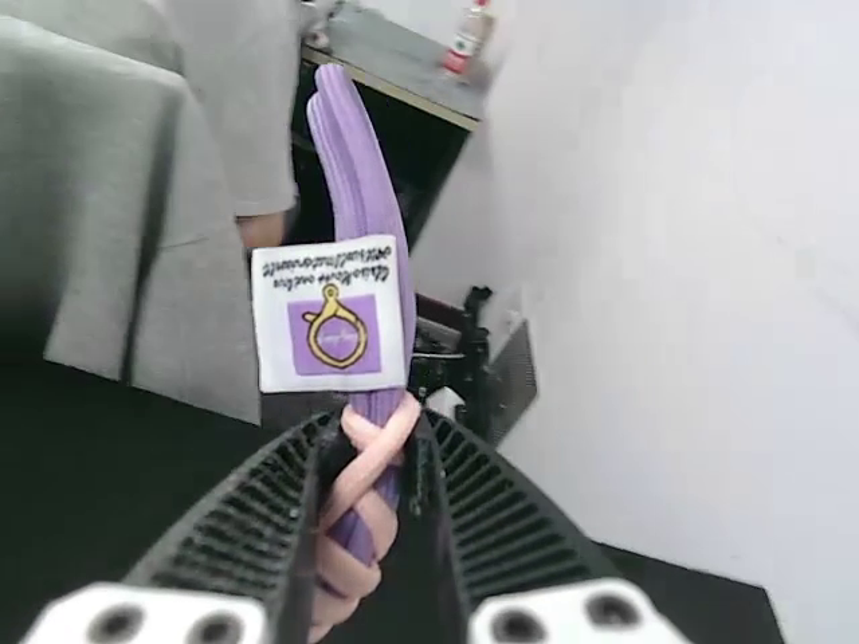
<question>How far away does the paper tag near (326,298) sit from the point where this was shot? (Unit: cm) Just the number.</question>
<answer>12</answer>
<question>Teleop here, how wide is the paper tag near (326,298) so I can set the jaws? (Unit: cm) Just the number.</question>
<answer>3</answer>
